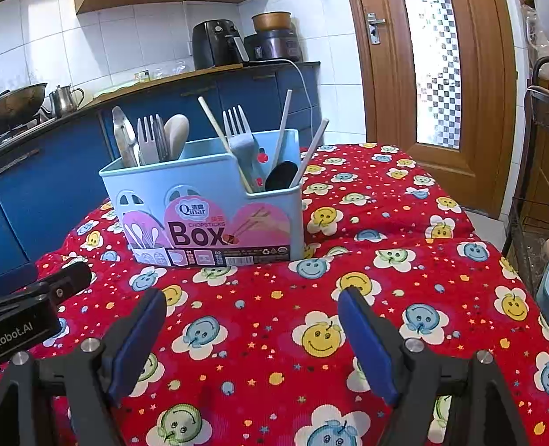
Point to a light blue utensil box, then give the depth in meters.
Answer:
[206, 187], 0.212 meters

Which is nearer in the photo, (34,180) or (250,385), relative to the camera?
(250,385)

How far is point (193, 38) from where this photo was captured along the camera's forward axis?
1.095 m

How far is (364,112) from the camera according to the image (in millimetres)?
1398

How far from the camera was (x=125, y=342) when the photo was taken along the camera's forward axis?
7.1 centimetres

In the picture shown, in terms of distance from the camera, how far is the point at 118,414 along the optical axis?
0.122 m

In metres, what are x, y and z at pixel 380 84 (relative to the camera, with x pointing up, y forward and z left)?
(0.737, 1.246, -0.584)

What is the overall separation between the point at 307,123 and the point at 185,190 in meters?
1.384

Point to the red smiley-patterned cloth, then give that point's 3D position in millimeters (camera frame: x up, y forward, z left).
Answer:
(272, 354), at (-86, 163, 0)

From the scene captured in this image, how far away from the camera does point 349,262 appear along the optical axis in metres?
0.227

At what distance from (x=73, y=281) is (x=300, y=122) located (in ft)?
4.696

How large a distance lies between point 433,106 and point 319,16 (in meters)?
0.806

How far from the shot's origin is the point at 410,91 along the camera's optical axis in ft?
3.836

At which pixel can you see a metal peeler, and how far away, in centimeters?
[124, 138], 25.4 centimeters

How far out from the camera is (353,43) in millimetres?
1204

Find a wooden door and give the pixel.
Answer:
(427, 45)

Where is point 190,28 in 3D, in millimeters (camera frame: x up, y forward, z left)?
(1125, 1215, 458)

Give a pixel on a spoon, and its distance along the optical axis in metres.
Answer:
(177, 134), 0.218 metres

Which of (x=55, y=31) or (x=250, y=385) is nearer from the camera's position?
(x=250, y=385)

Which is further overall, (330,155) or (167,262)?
(330,155)

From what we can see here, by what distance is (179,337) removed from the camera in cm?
18.1

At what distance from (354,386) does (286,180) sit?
0.180 metres
